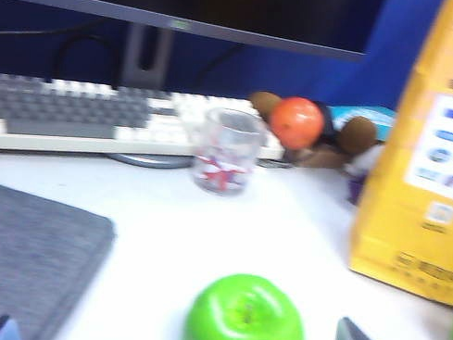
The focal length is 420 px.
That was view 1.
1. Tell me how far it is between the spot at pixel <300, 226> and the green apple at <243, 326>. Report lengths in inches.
10.3
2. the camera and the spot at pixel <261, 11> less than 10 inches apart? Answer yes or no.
No
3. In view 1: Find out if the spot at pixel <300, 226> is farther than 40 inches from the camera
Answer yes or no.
No
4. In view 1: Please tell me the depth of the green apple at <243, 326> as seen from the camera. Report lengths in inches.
9.9
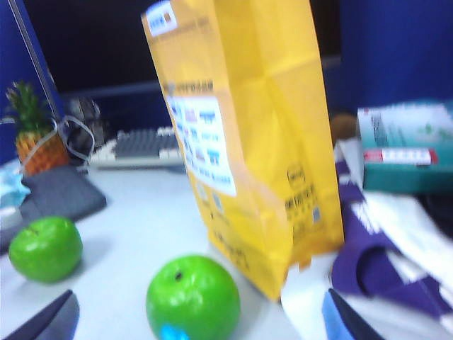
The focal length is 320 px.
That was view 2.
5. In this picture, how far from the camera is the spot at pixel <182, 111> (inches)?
12.0
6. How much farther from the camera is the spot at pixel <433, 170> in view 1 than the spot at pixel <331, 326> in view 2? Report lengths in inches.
11.7
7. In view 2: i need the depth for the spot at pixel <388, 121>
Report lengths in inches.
16.2
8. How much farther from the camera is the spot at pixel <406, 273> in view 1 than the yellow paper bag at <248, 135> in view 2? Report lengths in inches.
6.5
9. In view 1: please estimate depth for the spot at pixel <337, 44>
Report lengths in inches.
24.5
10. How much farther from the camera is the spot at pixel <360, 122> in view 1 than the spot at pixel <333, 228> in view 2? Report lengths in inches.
13.0
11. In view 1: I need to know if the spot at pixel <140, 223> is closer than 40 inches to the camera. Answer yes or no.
Yes
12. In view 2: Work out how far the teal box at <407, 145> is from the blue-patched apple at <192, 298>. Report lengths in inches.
11.0
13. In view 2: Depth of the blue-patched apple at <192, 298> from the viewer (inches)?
10.1
